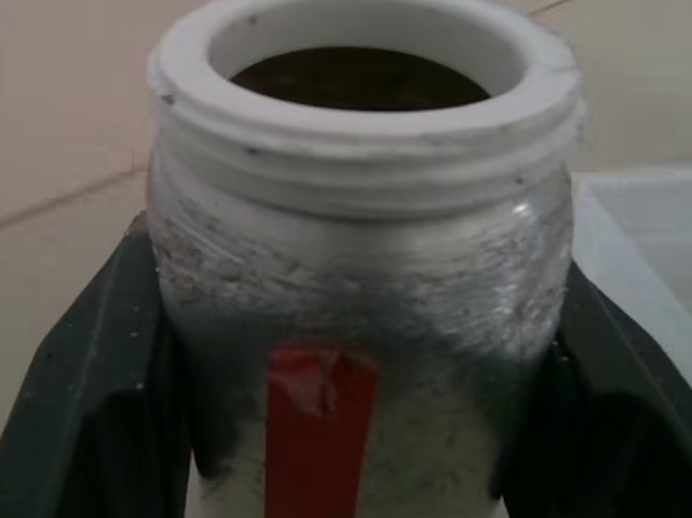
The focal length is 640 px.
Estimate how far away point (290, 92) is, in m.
0.075
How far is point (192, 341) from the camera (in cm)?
6.4
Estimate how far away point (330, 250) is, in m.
0.054
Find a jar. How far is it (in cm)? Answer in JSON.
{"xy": [385, 235], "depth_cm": 5.3}
